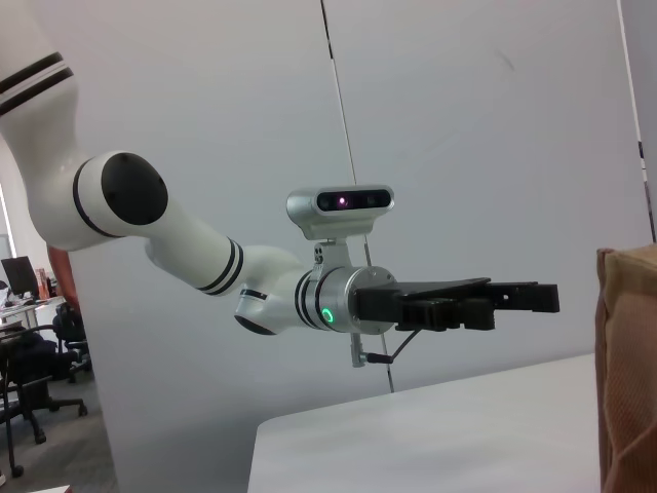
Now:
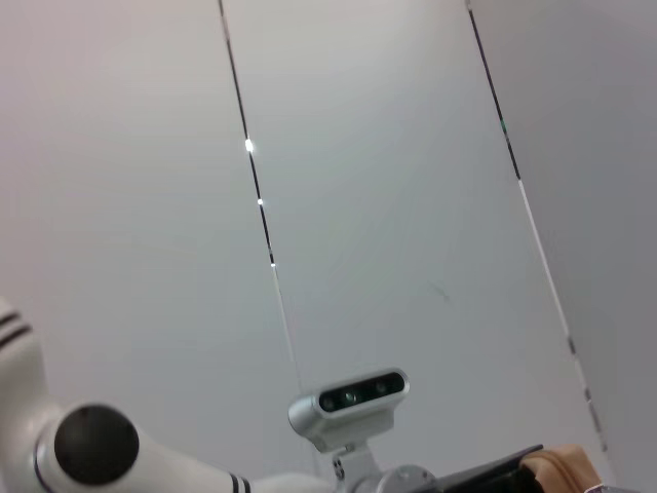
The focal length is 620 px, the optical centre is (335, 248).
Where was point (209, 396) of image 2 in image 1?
[265, 163]
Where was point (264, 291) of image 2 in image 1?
[317, 56]
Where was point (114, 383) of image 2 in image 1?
[171, 146]
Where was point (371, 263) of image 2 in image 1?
[431, 26]
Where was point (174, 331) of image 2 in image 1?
[226, 96]
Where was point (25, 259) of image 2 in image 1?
[70, 16]
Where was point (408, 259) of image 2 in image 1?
[472, 22]
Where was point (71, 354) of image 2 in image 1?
[127, 117]
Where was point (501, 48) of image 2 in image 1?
out of view
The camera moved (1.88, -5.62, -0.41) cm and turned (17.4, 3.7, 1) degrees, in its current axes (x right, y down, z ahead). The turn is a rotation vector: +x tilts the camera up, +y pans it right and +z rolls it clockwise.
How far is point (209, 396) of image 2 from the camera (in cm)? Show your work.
Same point in image 1: (265, 163)
Lens distortion: small
With the camera's turn undone = (265, 163) rotated by (-17.4, -3.7, -1) degrees = (223, 355)
Disparity in y = 355 - 396 = -41 px
Pixels from centre = 355 - 248 = 107 px
Depth = (focal length * move down - pixels from centre * move ahead) / disparity = (620 * (-5.62) - 107 * (-0.41)) / (-41) = (-3484.4 - (-43.87)) / (-41) = -3440.53 / (-41) = 83.9 cm
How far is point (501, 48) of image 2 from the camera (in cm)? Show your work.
Same point in image 1: out of view, so can't triangulate
Estimated depth ~ 100.2 cm
